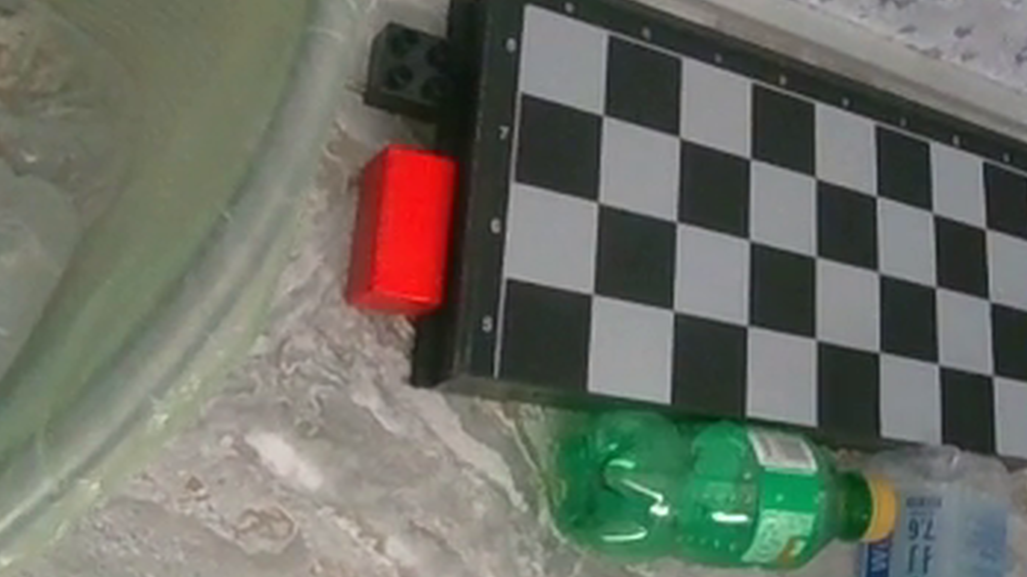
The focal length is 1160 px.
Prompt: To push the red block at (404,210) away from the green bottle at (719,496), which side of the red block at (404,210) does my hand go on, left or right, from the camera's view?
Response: right

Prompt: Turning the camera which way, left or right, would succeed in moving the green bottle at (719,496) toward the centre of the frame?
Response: right

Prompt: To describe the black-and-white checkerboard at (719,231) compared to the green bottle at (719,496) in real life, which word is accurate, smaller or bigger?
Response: bigger

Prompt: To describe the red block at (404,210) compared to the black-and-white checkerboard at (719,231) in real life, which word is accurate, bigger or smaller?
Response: smaller

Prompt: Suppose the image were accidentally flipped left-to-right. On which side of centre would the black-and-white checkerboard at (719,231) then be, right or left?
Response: left

